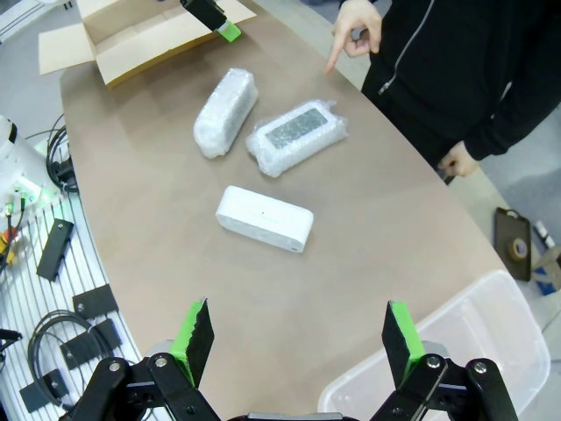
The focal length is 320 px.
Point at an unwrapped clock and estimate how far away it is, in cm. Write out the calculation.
Pixel: (265, 218)
Opposite edges: (219, 204), (309, 233)
Span in the image = sqrt((309 - 219)^2 + (233 - 204)^2) = 95 px
Actual span ≈ 13.2 cm
Depth = focal length * actual span / span in the image = 320 * 13.2 / 95 = 44.5 cm
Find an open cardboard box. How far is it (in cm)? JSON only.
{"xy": [132, 30], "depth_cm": 73.2}
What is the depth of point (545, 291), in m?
1.300
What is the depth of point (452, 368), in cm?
8.8
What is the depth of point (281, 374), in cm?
41.6
